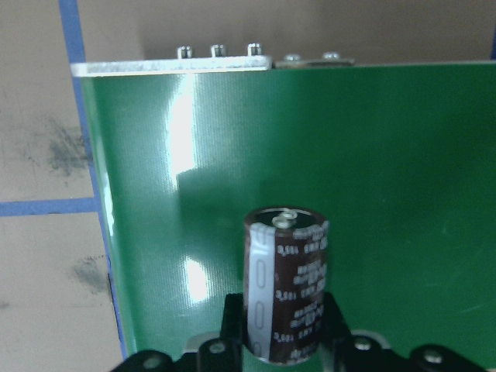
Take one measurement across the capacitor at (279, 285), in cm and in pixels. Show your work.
True size ≈ 2.9 cm
Edges: (244, 285), (325, 287)
Size in the image = √((325 - 244)² + (287 - 285)²) = 81 px
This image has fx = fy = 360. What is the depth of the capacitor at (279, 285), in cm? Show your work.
Depth = focal length × true size / size in the image = 360 × 2.9 / 81 = 12.9 cm
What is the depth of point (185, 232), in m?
0.17
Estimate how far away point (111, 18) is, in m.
0.20
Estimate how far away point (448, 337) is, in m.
0.18
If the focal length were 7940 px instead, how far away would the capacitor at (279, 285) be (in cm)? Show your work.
Depth = focal length × true size / size in the image = 7940 × 2.9 / 81 = 284.3 cm
